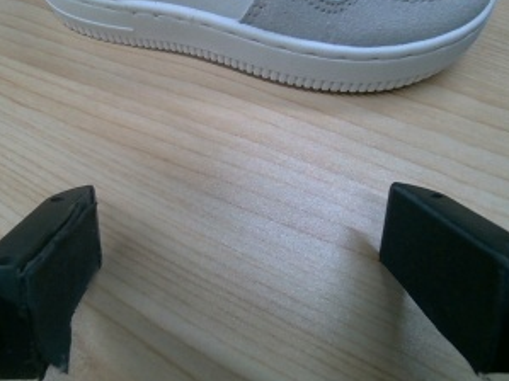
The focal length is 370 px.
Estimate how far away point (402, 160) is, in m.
0.122
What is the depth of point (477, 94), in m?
0.136
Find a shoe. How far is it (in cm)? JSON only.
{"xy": [339, 33], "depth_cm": 11.5}
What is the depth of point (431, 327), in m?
0.097
